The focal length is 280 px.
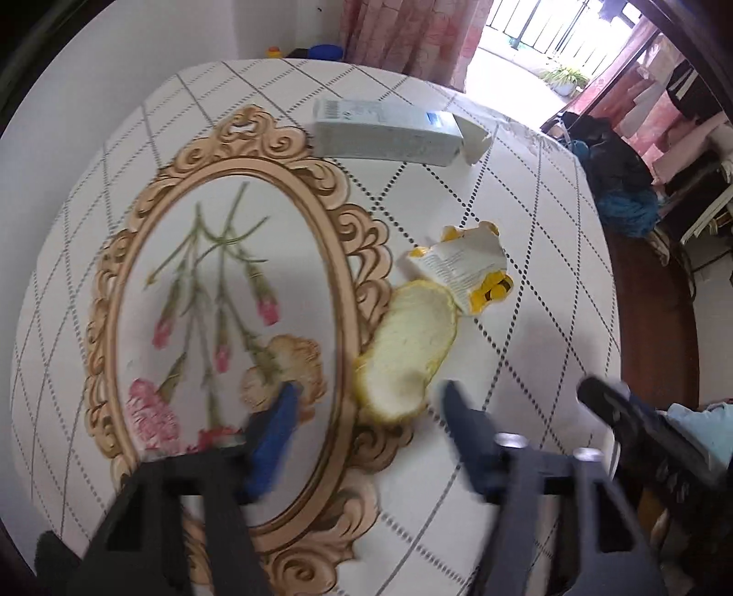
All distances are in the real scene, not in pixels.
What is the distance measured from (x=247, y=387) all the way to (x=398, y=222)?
134mm

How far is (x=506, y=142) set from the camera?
22.7cm

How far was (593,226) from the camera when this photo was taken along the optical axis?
0.717 feet

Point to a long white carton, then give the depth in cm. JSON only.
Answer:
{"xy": [385, 135], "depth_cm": 16.2}

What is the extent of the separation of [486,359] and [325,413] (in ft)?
0.33

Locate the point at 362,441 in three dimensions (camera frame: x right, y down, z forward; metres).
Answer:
(-0.003, 0.068, 0.135)

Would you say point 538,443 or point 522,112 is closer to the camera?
point 538,443

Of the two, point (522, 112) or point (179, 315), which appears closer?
point (179, 315)

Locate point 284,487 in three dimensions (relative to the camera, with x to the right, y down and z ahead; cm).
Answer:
(-4.4, 9.3, 12.2)

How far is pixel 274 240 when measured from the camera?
0.519 ft

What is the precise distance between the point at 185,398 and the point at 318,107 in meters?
0.20

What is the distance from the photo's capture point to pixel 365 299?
157 mm

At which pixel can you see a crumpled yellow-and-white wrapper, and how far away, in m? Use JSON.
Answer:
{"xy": [467, 271], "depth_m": 0.159}

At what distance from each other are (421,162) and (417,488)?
219mm

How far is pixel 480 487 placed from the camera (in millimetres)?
66

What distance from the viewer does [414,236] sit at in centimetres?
17.3

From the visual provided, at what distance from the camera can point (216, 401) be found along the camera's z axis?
128 mm

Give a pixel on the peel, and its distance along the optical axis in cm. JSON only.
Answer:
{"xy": [406, 355], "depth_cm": 13.9}

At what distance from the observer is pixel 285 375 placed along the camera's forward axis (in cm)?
13.9

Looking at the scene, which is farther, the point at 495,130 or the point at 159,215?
the point at 495,130
